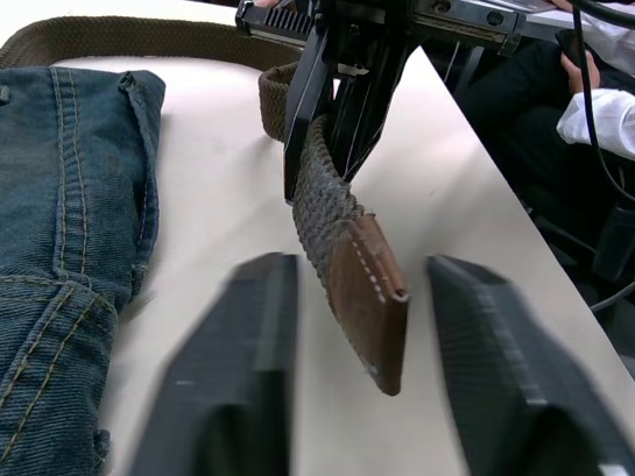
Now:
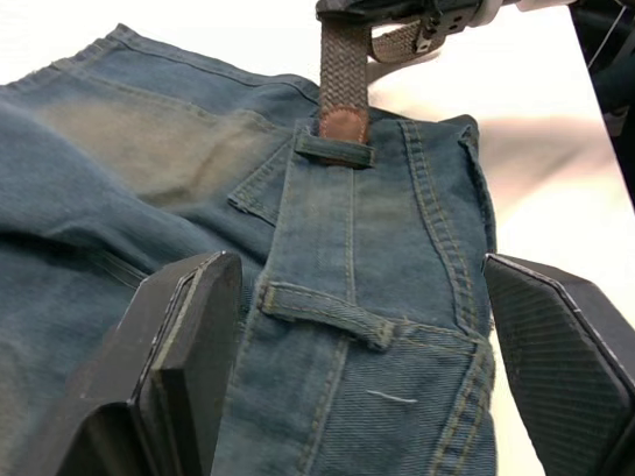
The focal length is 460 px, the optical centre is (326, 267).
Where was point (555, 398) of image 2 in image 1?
on the gripper
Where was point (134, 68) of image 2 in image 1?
out of view
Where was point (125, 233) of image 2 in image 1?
out of view
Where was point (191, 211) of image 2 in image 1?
out of view
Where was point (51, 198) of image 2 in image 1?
out of view
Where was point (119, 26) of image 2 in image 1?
out of view
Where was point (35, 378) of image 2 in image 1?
out of view
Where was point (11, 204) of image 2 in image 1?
out of view
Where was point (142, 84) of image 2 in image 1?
out of view
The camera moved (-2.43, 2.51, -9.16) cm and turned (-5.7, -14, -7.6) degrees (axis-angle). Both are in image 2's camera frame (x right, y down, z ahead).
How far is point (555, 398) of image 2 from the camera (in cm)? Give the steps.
Match in image 1: it moves with the camera, so can't triangulate
Estimated depth ~ 7.1 cm
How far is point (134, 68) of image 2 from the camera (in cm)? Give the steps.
Match in image 1: out of view, so can't triangulate
Estimated depth ~ 37.1 cm
